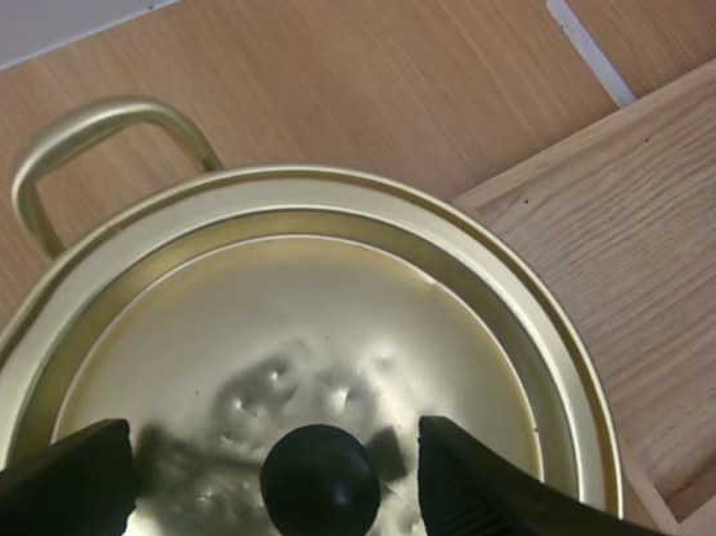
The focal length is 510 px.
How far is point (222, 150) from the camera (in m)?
0.223
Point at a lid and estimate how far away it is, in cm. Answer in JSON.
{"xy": [260, 303], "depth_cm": 14.0}
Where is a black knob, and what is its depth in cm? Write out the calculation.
Position in the image: (321, 488)
Endpoints: (269, 511), (372, 466)
Size in pixels = sqrt((372 - 269)^2 + (511 - 466)^2) = 112 px
Real size: about 2.3 cm
Depth = focal length * real size / size in pixels = 510 * 2.3 / 112 = 10.5 cm
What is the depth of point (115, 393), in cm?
13.0
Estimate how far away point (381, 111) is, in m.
0.238
